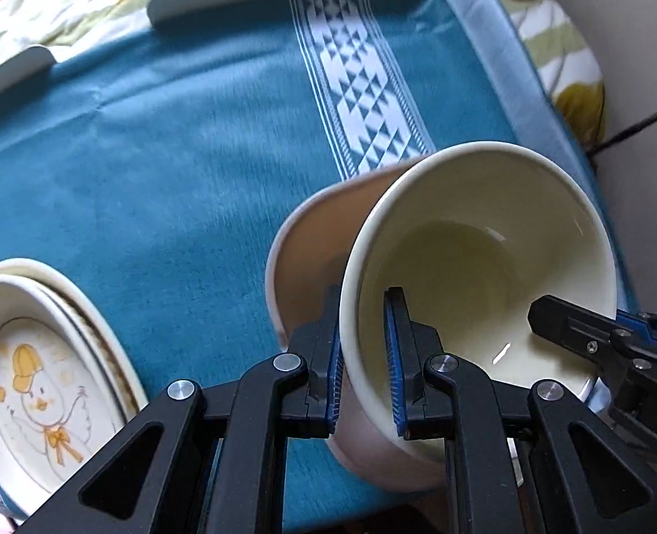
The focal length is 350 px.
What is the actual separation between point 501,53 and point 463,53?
38 mm

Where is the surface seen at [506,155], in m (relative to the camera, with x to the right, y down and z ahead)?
(0.067, -0.041, 0.113)

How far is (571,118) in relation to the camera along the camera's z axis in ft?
1.548

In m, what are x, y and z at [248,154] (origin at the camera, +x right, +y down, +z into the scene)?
(-0.053, -0.071, 0.212)

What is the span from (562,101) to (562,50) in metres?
0.124

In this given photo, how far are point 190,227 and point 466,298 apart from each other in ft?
0.532

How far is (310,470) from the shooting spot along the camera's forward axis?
187 mm

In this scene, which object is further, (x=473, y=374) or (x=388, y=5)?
(x=388, y=5)

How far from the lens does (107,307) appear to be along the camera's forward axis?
0.190 m

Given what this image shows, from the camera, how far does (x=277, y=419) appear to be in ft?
0.226

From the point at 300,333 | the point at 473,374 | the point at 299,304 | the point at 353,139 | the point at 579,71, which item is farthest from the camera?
the point at 579,71

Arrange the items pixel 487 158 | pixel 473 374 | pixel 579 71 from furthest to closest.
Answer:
pixel 579 71 → pixel 487 158 → pixel 473 374

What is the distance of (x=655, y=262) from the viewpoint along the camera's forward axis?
21.95 inches

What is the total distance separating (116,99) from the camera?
20.7 centimetres

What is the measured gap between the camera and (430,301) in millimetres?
146

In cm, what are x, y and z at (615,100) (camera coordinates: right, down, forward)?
(67.9, -36.8, 54.0)

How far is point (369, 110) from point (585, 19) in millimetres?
819

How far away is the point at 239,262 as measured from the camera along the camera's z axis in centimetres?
20.2

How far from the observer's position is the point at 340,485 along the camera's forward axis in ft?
0.610

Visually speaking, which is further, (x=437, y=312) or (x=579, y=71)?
(x=579, y=71)

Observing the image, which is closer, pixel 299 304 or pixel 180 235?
pixel 299 304

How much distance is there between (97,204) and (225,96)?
119 millimetres

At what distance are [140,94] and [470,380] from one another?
269 mm
